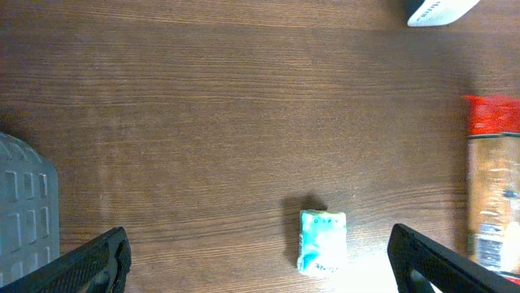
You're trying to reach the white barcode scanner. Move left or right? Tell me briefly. Right, that's it.
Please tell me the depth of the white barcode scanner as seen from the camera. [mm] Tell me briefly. Close to 369 mm.
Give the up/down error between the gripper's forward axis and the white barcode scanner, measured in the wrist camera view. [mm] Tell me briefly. About 80 mm up.
